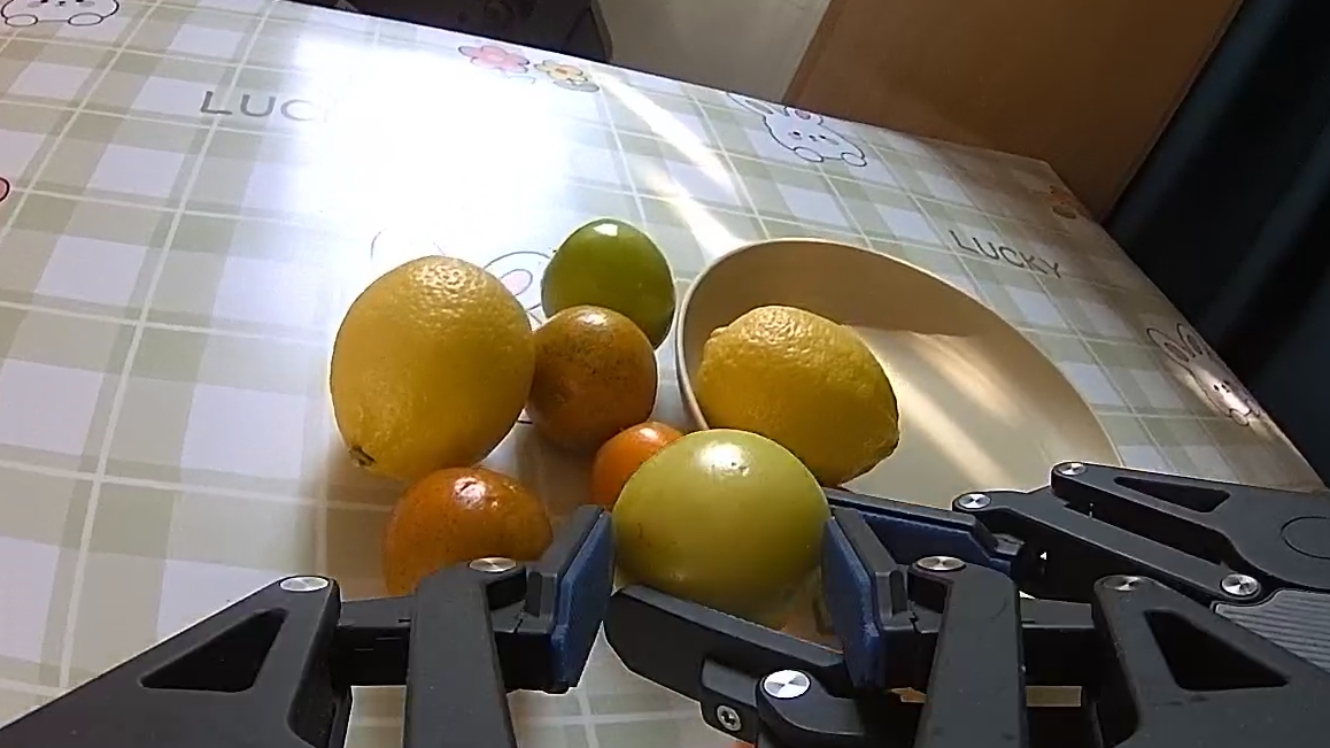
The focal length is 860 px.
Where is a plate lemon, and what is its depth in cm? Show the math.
Position in the image: (802, 393)
Opposite edges: (706, 338), (899, 439)
Size in pixels = sqrt((899 - 706)**2 + (439 - 338)**2) = 218 px
Actual size ~ 6.6 cm
Depth = focal length * actual size / size in pixels = 860 * 6.6 / 218 = 26.0 cm
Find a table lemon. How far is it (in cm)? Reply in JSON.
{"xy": [434, 364], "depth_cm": 20.0}
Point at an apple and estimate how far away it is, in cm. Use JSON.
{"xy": [721, 519], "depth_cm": 14.2}
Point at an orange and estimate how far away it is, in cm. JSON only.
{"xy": [469, 525], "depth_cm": 17.7}
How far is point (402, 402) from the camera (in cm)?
19.8
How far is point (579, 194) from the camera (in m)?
0.372
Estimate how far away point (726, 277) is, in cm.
32.4
